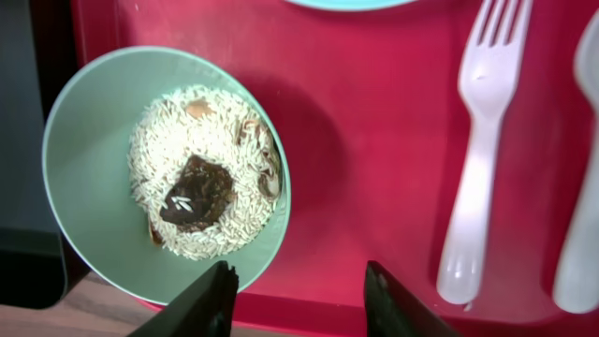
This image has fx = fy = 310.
In this image, is the rice at column 171, row 136 less than 9 inches from the tips of the fingers? Return a boolean. True
fingertips to the pale green bowl at column 138, row 73 under 6 inches? Return a boolean. True
Quick check: fingertips to the red tray at column 348, row 75, along the approach axis, how far, in inches? 3.6
Lateral shift needed to align the end effector with the red tray at column 348, row 75, in inches? Positive means right. 1.0
